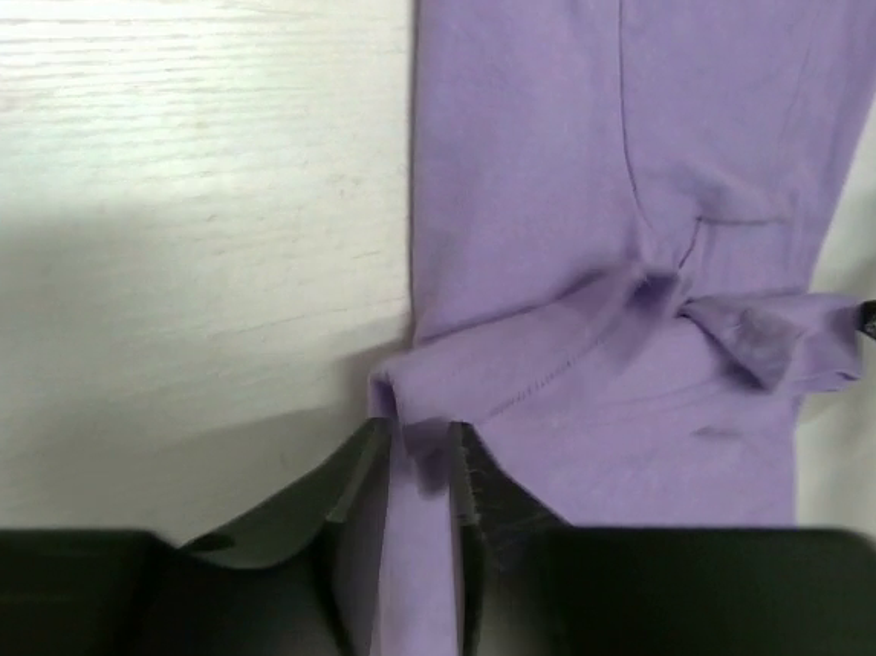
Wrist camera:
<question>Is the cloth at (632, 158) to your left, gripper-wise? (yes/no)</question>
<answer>no</answer>
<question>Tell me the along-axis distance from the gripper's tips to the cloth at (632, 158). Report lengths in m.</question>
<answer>0.107</answer>
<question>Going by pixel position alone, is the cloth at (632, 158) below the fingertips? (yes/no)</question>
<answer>no</answer>
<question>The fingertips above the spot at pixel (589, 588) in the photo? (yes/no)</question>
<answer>yes</answer>
